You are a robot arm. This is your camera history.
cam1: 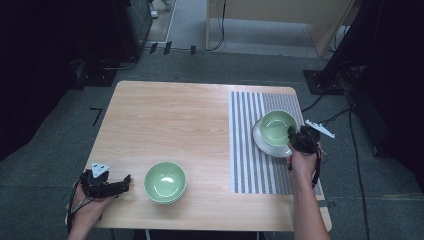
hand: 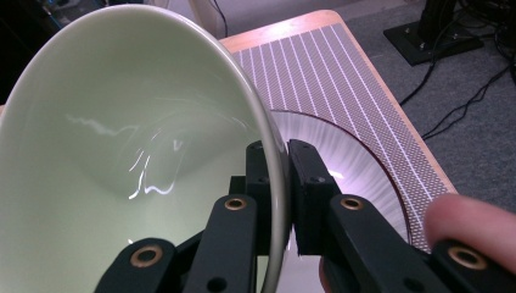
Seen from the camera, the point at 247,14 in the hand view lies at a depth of 168.8 centimeters.
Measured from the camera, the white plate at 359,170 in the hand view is 17.3 centimeters away.
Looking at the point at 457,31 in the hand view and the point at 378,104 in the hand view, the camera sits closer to the point at 378,104 in the hand view.
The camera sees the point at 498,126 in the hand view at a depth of 89.4 centimeters.
